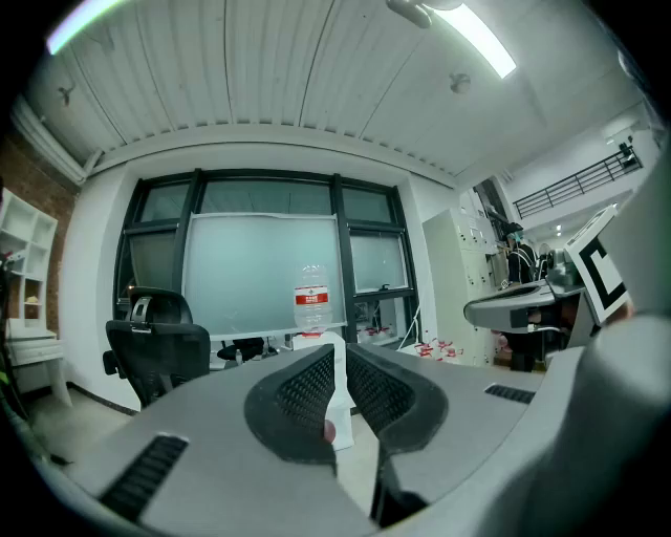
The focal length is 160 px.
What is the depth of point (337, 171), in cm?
178.5
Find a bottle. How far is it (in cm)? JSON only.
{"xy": [312, 314], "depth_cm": 88.1}
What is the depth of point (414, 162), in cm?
189.2
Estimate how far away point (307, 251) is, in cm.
160.2
